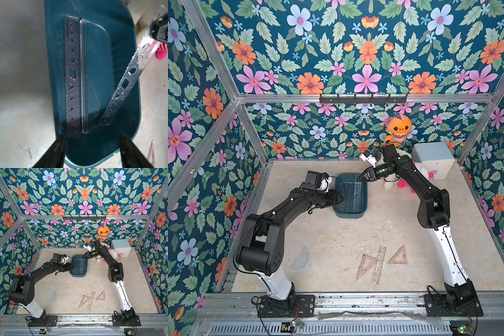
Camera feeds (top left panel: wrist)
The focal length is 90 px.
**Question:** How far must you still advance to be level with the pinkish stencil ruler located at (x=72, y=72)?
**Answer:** 10.6 centimetres

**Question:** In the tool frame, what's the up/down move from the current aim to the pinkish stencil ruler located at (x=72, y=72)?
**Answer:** Up: 2.7 centimetres

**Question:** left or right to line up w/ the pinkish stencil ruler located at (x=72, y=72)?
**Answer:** Left

